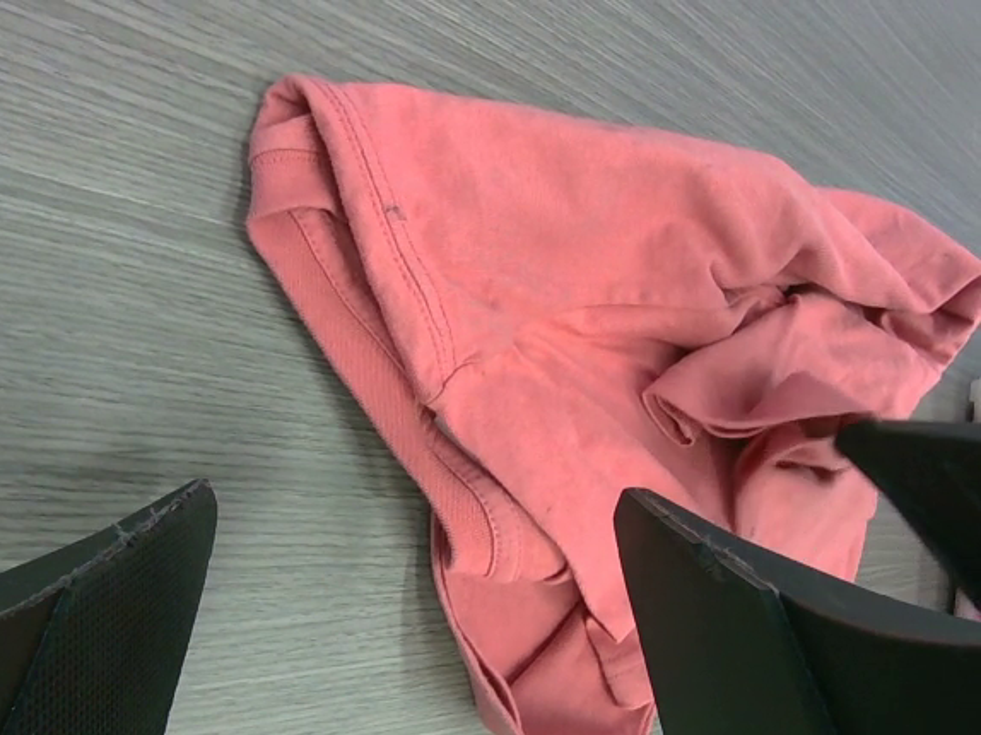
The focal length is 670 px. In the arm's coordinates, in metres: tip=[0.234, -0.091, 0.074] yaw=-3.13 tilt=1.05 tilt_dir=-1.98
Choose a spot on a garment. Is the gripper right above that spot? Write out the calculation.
Garment: at (573, 311)
Where the gripper would land: (299, 480)
Error right in the picture ≈ 0.105 m
Error up in the picture ≈ 0.060 m
Picture right, in the arm's axes = (cos(yaw), sin(yaw)) = (cos(-3.13), sin(-3.13)) = (-1.000, -0.012)
Picture up, in the arm's axes = (-sin(yaw), cos(yaw)) = (0.012, -1.000)
Move = error right × picture right + error up × picture up = 0.105 × (-1.000, -0.012) + 0.060 × (0.012, -1.000) = (-0.104, -0.061) m
New position = tip + move = (0.234, -0.091) + (-0.104, -0.061) = (0.130, -0.152) m
Length of the move = √((-0.104)² + (-0.061)²) = 0.121 m
Lined up (within 0.02 m)? 0.121 ≥ 0.02, so no
